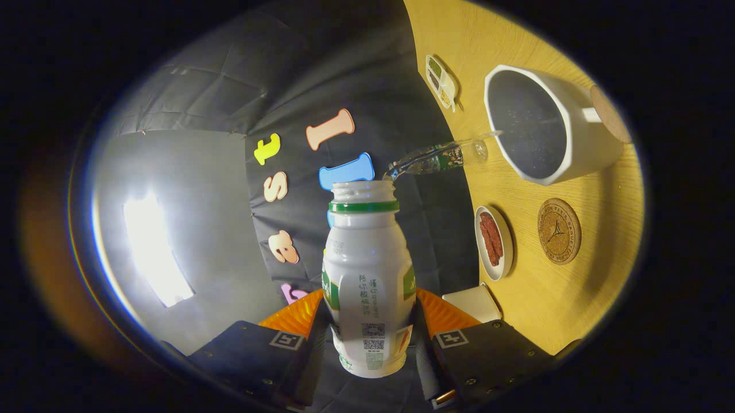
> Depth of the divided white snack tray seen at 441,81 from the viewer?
Its depth is about 349 millimeters.
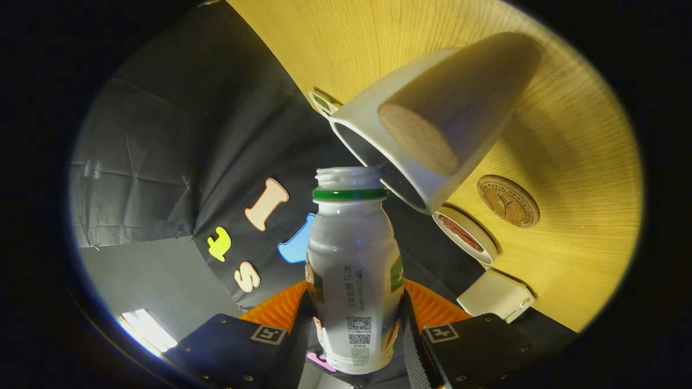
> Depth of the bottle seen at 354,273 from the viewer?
Its depth is about 85 millimeters.
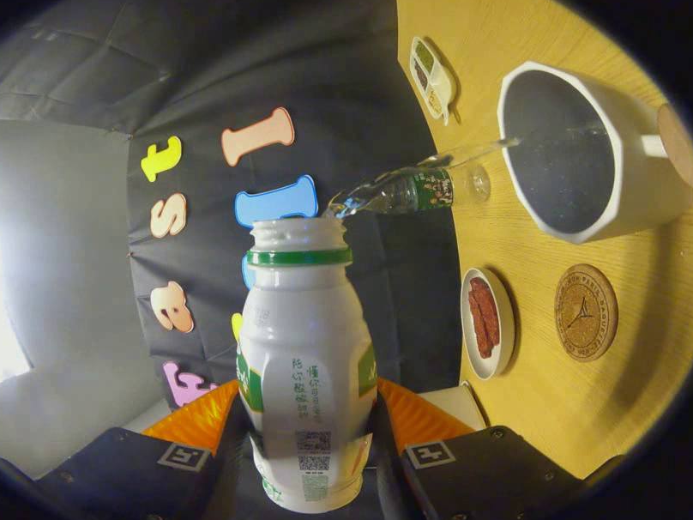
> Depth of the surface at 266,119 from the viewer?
Its depth is about 741 millimeters.
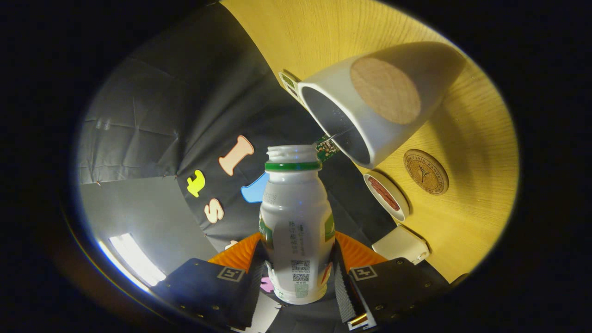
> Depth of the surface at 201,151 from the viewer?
Its depth is about 868 millimeters.
